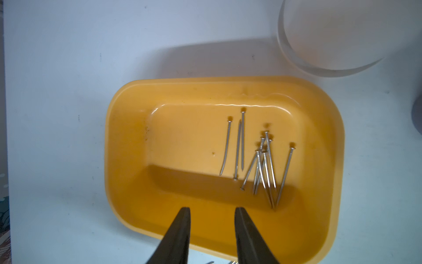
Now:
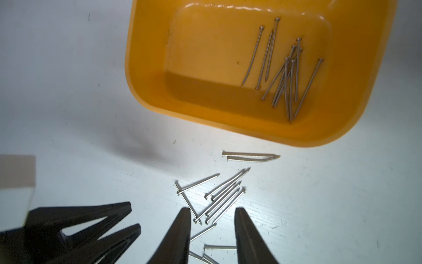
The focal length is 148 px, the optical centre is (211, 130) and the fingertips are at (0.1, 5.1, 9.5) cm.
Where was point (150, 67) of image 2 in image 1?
[131, 172]
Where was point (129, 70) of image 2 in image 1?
[108, 184]
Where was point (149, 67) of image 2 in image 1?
[130, 173]
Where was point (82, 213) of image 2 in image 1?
out of view
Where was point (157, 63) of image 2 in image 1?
[138, 161]
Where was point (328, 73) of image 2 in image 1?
[301, 159]
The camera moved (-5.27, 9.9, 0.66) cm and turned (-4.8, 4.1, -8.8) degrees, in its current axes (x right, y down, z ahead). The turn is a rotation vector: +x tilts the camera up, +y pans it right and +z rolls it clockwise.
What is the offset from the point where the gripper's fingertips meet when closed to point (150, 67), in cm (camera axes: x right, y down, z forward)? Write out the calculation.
Same point in image 1: (131, 172)
Lens distortion: small, but non-square pixels can throw off triangulation
Estimated depth ≈ 19.9 cm
Right of the camera ≈ -8.2 cm
Down from the camera ≈ -7.9 cm
From the fingertips = (right, down, depth) - fingertips = (-8.2, -7.9, 19.9) - (0.1, 5.1, 9.5) = (-8.3, -13.0, 10.4) cm
Between the fingers? no
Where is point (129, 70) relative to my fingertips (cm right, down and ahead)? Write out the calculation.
Same point in image 1: (108, 184)
Lens distortion: small, but non-square pixels can throw off triangulation
Estimated depth ≈ 16.9 cm
Right of the camera ≈ -9.4 cm
Down from the camera ≈ -6.3 cm
From the fingertips = (right, down, depth) - fingertips = (-9.4, -6.3, 16.9) - (0.1, 5.1, 9.5) = (-9.5, -11.4, 7.4) cm
Between the fingers? no
